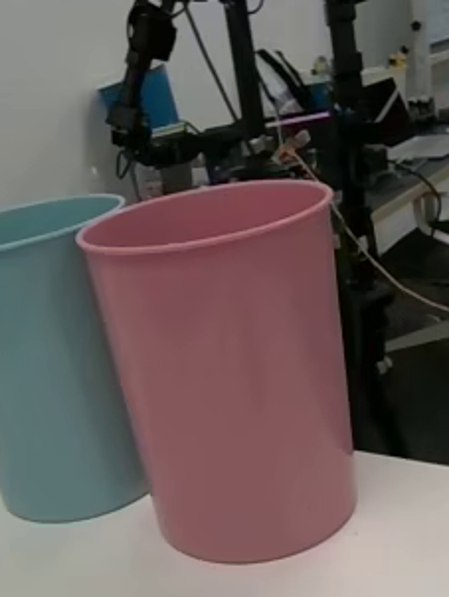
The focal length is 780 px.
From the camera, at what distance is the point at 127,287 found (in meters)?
0.452

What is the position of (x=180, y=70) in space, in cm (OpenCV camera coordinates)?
(-13.7, -70.5, 251.7)

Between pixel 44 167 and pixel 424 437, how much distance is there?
4.269 feet

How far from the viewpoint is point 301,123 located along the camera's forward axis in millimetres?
2094

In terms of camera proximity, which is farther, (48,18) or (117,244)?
(48,18)

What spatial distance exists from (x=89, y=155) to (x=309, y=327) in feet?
6.108

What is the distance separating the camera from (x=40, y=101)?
81.84 inches

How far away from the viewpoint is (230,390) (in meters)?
0.458

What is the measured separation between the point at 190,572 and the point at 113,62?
2001 mm

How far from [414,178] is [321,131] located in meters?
0.294

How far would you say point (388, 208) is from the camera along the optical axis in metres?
1.952

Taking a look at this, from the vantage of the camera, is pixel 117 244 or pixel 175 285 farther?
pixel 117 244

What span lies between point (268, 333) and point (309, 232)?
0.205 ft

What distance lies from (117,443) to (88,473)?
3.2cm

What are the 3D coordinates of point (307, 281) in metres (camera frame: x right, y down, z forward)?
(0.048, -0.009, 0.460)

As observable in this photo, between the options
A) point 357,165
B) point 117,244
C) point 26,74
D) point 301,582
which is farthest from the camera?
point 26,74

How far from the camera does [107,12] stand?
226.0 cm

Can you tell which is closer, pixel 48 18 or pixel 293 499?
pixel 293 499

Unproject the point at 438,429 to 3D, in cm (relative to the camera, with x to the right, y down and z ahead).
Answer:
(62.6, 38.8, 225.9)

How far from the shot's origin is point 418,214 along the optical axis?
8.356 ft

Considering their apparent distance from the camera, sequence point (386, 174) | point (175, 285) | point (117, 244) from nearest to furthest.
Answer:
1. point (175, 285)
2. point (117, 244)
3. point (386, 174)

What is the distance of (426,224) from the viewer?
255.3cm

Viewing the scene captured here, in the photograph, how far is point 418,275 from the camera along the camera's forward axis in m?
2.466
